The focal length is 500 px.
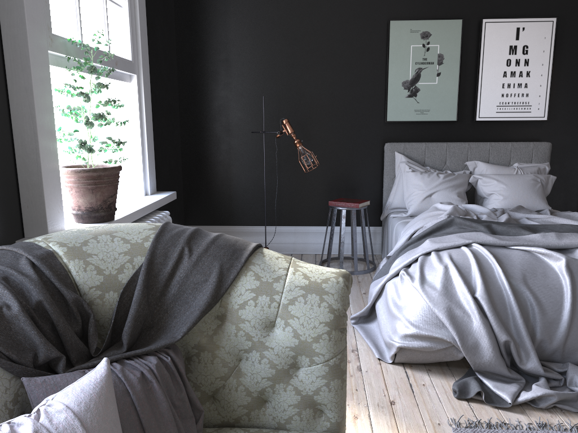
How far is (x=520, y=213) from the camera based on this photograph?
439cm

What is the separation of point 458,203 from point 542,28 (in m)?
2.14

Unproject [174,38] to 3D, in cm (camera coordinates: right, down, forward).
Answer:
(-126, -208, 550)

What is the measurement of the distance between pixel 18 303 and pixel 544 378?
2701 mm

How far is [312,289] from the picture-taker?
5.97 ft

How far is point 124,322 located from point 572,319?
8.56 feet

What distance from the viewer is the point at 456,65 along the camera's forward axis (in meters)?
5.39

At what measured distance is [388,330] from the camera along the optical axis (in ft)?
10.8

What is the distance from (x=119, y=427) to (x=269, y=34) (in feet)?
16.3

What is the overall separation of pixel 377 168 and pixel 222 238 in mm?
4054

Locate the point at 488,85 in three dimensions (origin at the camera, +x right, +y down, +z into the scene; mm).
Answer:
(2158, -1527, 5412)

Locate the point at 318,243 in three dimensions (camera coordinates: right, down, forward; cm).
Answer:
(34, 20, 588)

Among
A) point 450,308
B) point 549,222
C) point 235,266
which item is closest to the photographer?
point 235,266

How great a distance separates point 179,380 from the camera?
63.8 inches

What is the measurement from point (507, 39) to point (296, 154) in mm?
2556

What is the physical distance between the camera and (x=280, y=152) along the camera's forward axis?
5.73 metres

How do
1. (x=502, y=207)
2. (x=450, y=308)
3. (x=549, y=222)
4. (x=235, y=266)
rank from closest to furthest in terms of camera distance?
(x=235, y=266) → (x=450, y=308) → (x=549, y=222) → (x=502, y=207)

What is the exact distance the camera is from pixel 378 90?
5530mm

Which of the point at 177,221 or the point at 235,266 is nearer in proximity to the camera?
the point at 235,266

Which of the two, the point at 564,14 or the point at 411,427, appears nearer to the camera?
the point at 411,427

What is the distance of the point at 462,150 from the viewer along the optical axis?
5.45 m

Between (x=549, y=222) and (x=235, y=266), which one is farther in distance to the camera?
(x=549, y=222)

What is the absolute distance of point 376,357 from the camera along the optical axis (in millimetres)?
3245
